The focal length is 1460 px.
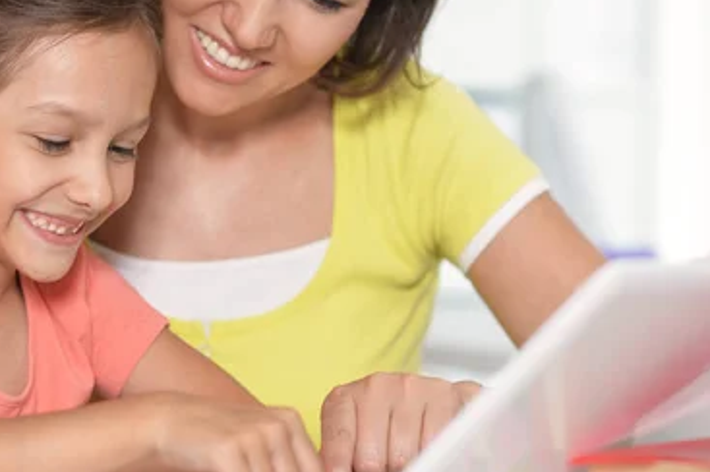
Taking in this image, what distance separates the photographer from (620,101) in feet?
14.3

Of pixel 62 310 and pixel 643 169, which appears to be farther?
pixel 643 169

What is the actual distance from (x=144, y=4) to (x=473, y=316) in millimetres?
2345

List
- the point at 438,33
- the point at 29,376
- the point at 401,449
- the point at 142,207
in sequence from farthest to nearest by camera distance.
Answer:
the point at 438,33
the point at 142,207
the point at 29,376
the point at 401,449

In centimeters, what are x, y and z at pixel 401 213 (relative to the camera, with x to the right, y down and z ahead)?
(5, -2, 164)

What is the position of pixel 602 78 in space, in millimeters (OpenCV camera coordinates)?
(722, -461, 4328)

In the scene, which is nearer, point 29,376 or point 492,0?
point 29,376

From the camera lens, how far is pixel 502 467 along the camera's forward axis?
2.47 feet

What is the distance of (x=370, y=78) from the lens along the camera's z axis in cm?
166

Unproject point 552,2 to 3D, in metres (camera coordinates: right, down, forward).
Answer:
(0.56, -0.66, 4.17)

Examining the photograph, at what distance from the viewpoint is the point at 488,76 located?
13.4ft

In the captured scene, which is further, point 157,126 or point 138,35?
point 157,126

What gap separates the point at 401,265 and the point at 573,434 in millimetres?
885

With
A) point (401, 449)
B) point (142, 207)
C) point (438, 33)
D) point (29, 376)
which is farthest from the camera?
point (438, 33)

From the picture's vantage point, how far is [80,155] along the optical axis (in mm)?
1160

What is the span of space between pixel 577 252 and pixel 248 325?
36cm

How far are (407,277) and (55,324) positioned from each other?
478mm

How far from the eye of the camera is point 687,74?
4378 millimetres

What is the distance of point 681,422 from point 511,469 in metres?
0.19

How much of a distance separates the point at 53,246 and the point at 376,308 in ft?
1.83

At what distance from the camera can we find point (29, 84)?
1.16 m

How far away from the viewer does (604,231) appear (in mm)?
4156

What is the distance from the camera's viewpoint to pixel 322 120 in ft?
5.62
